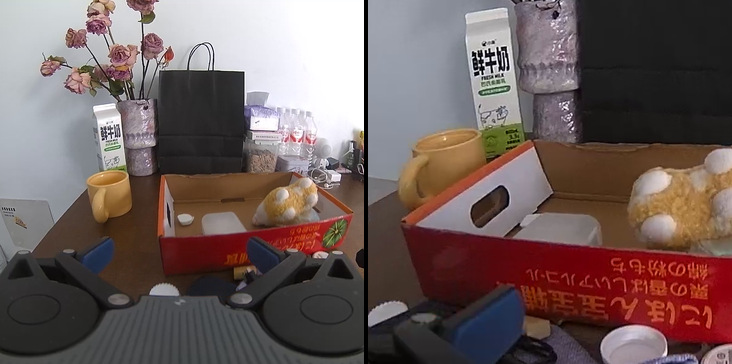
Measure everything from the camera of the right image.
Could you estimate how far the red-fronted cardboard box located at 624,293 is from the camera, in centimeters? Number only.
28.1
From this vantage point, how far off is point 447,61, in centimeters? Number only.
97.6
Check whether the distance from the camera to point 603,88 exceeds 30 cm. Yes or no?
yes
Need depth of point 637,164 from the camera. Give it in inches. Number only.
19.3
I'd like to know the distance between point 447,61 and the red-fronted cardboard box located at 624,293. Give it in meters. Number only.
0.818
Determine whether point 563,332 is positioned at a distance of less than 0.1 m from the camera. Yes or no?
no
